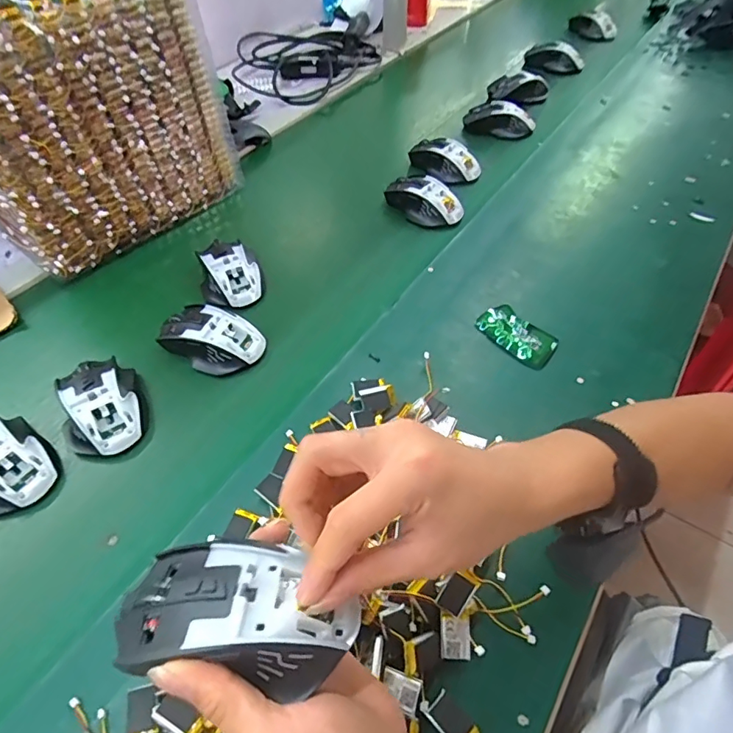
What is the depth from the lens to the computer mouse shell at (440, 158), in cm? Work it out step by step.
Edges: (414, 145), (479, 178)
Actual size across the line of sight ≈ 11.1 cm
Size in the image = √((479 − 414)² + (178 − 145)²) = 73 px
Focal length ≈ 490 px
Distance = focal length × actual size ÷ size in the image = 490 × 11.1 ÷ 73 = 74.5 cm
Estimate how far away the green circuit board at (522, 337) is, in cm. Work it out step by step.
Edges: (483, 313), (550, 359)
Actual size across the line of sight ≈ 8.7 cm
Size in the image = √((550 − 483)² + (359 − 313)²) = 81 px
Distance = focal length × actual size ÷ size in the image = 490 × 8.7 ÷ 81 = 52.6 cm
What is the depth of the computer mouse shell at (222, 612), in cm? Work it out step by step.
Edges: (127, 594), (356, 638)
Actual size across the line of sight ≈ 11.4 cm
Size in the image = √((356 − 127)² + (638 − 594)²) = 233 px
Distance = focal length × actual size ÷ size in the image = 490 × 11.4 ÷ 233 = 24.0 cm
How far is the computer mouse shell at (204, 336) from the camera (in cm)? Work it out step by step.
Edges: (175, 313), (252, 366)
Actual size across the line of sight ≈ 10.0 cm
Size in the image = √((252 − 175)² + (366 − 313)²) = 93 px
Distance = focal length × actual size ÷ size in the image = 490 × 10.0 ÷ 93 = 52.7 cm
